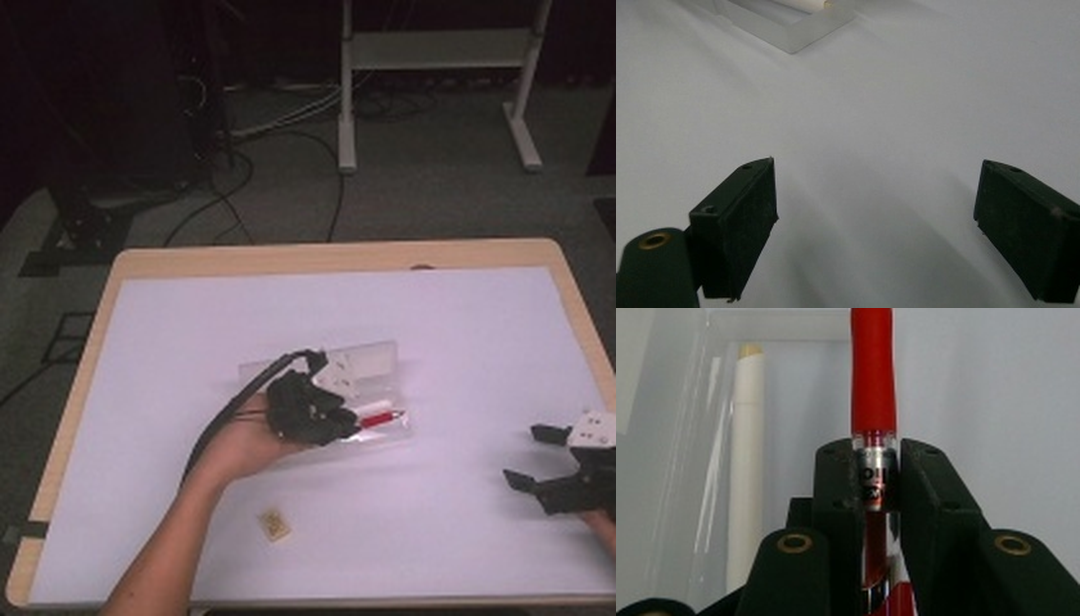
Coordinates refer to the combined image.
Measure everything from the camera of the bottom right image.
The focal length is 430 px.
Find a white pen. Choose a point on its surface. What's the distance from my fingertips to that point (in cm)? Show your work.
Where the fingertips would meet: pixel (875, 474), depth ≈ 11.4 cm
White pen: pixel (747, 469), depth ≈ 16.4 cm
Ahead = object depth - fingertip depth = 16.4 - 11.4 = 5.0 cm
Right of the fingertips ≈ -4.5 cm
Down from the fingertips ≈ 0.1 cm
Straight-line distance = sqrt(ahead^2 + right^2 + down^2) = sqrt(5.0^2 + (-4.5)^2 + 0.1^2) = 6.7 cm
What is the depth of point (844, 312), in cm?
19.9
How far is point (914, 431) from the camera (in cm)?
17.8
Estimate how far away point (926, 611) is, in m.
0.075
